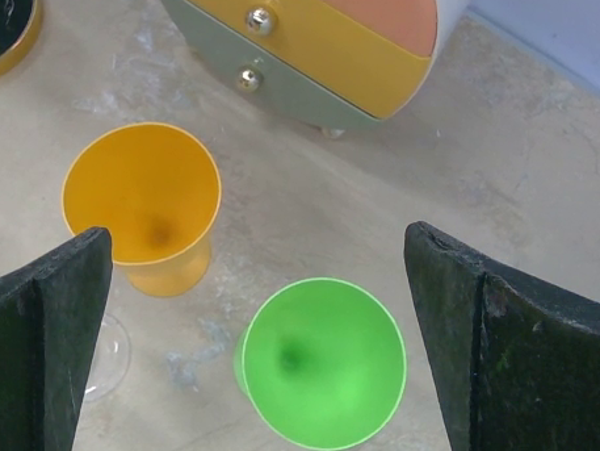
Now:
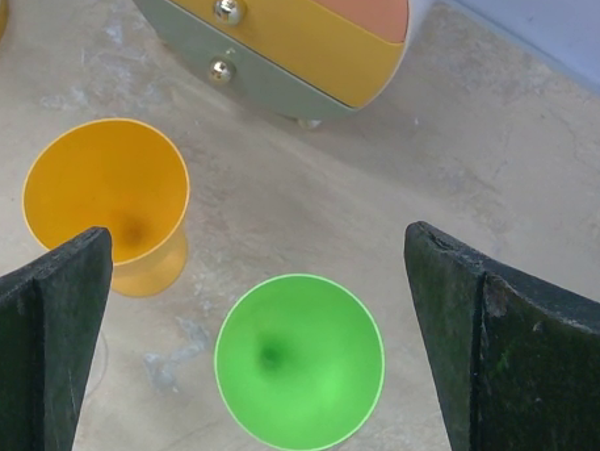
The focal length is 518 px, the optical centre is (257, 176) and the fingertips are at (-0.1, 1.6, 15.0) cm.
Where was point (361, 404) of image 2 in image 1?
[382, 407]
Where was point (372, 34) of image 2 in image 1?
[400, 48]
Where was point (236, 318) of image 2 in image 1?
[261, 320]
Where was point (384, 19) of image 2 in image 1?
[412, 33]
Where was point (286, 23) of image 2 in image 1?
[316, 34]
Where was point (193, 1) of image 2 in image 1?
[226, 12]
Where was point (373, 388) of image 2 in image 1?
[394, 392]
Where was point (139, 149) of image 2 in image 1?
[172, 153]
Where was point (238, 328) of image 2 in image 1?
[262, 329]
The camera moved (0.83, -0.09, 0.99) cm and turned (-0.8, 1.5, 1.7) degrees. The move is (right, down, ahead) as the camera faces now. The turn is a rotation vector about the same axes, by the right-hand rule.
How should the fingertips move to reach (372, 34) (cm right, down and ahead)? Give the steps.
Match in image 1: (400, 48)
Lens distortion: small
Corrected for the turn = (400, 48) rotated by (0.8, -1.5, -1.7) degrees = (382, 37)
Disparity in x = 382 − 372 = 10 px
Pixels from centre = 382 − 257 = 125 px
Depth = (focal length × move right − pixels from centre × move ahead) ÷ disparity = (518 × 0.83 − 125 × 0.99) ÷ 10 = (429.94 − 123.75) ÷ 10 = 306.19 ÷ 10 = 30.6 cm
Right of the camera = (x − centre x) × depth ÷ focal length = (372 − 257) × 30.6 ÷ 518 = 6.8 cm
Down from the camera = (y − centre y) × depth ÷ focal length = (34 − 176) × 30.6 ÷ 518 = -8.4 cm
From the fingertips = (right, down, depth) − fingertips = (6.8, -8.4, 30.6) − (-0.1, 1.6, 15.0) = (6.9, -10.0, 15.6) cm
Between the fingers? no
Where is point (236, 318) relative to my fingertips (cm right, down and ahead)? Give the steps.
Match in image 1: (261, 320)
Lens distortion: small
Corrected for the turn = (261, 320) rotated by (0.8, -1.5, -1.7) degrees = (252, 312)
Disparity in x = 252 − 236 = 16 px
Pixels from centre = 252 − 257 = -5 px
Depth = (focal length × move right − pixels from centre × move ahead) ÷ disparity = (518 × 0.83 − (-5) × 0.99) ÷ 16 = (429.94 − (-4.95)) ÷ 16 = 434.89 ÷ 16 = 27.2 cm
Right of the camera = (x − centre x) × depth ÷ focal length = (236 − 257) × 27.2 ÷ 518 = -1.1 cm
Down from the camera = (y − centre y) × depth ÷ focal length = (318 − 176) × 27.2 ÷ 518 = 7.5 cm
From the fingertips = (right, down, depth) − fingertips = (-1.1, 7.5, 27.2) − (-0.1, 1.6, 15.0) = (-1.0, 5.9, 12.2) cm
Between the fingers? no
